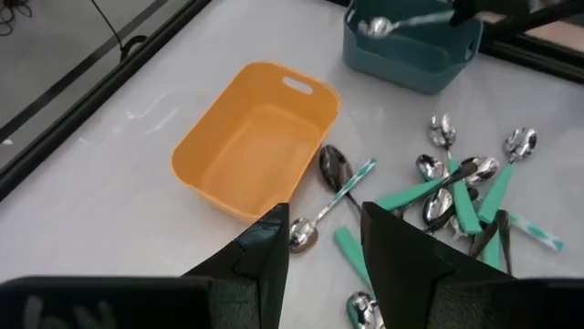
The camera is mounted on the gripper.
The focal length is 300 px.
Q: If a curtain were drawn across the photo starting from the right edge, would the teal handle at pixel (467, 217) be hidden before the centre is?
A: Yes.
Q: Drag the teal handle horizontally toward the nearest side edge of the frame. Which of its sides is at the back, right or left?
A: Left.
